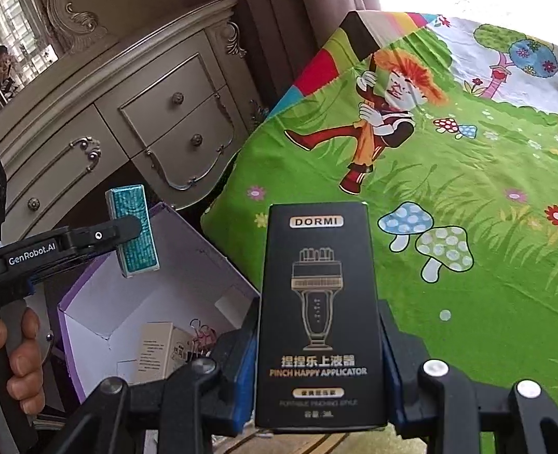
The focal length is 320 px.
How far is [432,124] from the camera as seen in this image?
38.3 cm

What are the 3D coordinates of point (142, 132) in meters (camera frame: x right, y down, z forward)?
(-0.285, -0.190, 0.594)

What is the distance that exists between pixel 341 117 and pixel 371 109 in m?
0.048

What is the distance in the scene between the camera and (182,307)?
458 millimetres

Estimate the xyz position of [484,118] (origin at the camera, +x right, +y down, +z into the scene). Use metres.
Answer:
(0.287, -0.156, 0.364)

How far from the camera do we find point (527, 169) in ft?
0.935

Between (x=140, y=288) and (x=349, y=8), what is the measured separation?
24.88 inches

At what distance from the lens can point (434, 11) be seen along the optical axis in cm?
52.6

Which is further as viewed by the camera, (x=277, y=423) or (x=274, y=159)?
(x=274, y=159)

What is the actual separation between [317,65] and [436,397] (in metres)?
0.406

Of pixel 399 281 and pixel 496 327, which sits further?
pixel 399 281

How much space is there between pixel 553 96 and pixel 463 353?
18.31 inches

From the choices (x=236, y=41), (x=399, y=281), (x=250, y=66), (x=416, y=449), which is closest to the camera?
(x=416, y=449)

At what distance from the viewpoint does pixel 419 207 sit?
0.305 m

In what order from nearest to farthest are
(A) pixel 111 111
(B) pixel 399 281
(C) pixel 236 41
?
(B) pixel 399 281
(A) pixel 111 111
(C) pixel 236 41

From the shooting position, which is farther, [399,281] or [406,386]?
[399,281]

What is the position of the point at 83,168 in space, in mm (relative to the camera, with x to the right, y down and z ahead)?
(-406, -114, 559)

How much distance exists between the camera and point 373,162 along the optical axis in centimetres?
36.8

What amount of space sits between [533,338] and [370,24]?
456 mm

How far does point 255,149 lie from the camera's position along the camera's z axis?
36.8 cm

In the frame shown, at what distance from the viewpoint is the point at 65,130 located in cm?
49.8

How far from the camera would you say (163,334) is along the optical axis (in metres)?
0.377

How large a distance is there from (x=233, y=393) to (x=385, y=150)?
0.363 m
